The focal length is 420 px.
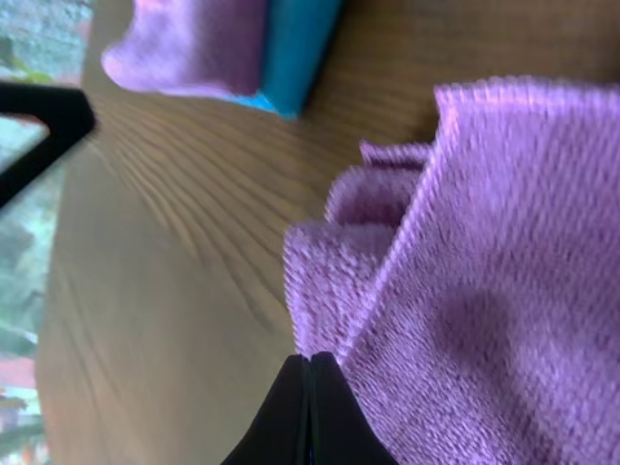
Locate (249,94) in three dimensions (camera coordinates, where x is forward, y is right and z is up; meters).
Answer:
(0.209, -0.030, 0.069)

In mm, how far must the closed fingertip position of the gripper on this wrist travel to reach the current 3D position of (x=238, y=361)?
163

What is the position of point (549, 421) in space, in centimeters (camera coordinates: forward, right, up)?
(8.2, 4.7, -3.7)

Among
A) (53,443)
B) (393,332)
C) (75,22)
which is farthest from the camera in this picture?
(75,22)

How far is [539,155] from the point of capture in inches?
3.25

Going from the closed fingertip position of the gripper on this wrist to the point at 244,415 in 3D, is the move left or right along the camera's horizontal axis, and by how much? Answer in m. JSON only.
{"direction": "left", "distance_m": 0.036}

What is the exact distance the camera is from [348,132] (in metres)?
0.19

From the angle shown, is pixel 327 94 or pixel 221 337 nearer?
pixel 327 94

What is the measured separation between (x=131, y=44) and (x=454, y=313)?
0.875 ft

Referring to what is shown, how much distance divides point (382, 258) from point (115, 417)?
399 mm

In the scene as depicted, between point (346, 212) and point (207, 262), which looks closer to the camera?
point (346, 212)

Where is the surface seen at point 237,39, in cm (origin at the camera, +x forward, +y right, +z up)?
(19.6, -3.4, 9.1)

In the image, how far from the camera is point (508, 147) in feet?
0.28

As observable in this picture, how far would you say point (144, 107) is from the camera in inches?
16.15

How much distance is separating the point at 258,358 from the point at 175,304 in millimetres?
116

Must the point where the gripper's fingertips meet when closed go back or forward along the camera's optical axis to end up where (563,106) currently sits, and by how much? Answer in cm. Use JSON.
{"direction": "back", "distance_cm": 1.7}

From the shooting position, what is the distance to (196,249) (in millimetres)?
300

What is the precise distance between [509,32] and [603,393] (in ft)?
0.38

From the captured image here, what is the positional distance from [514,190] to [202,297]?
0.780 feet

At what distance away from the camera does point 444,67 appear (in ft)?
0.52

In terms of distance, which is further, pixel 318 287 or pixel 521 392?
pixel 318 287

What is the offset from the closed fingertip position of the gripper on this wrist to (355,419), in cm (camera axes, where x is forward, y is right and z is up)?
(-3.1, 0.9, 0.6)

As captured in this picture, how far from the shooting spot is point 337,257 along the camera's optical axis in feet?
0.37

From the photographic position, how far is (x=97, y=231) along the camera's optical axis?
19.61 inches

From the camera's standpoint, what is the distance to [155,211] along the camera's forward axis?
14.32 inches

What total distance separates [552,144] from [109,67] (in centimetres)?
28.5

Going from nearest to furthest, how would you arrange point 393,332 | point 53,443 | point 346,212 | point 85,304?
point 393,332
point 346,212
point 85,304
point 53,443
